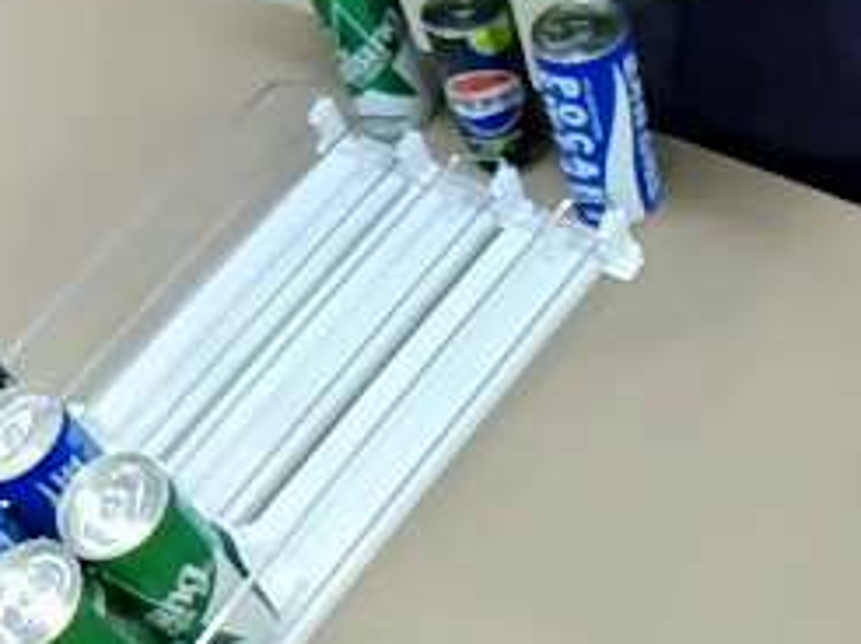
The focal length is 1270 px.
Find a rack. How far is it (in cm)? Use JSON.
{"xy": [316, 351], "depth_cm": 70.9}
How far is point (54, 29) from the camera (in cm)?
96.9
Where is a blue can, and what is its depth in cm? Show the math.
Location: (582, 43)
Edges: (550, 124), (641, 99)
Size in the image = sqrt((641 - 550)^2 + (124 - 99)^2) = 94 px
Physical size: about 5.0 cm
Distance = focal length * physical size / size in the image = 1270 * 5.0 / 94 = 67.6 cm
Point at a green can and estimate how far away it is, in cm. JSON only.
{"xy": [155, 551], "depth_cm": 50.7}
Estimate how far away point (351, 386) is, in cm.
69.0
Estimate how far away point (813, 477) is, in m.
0.608
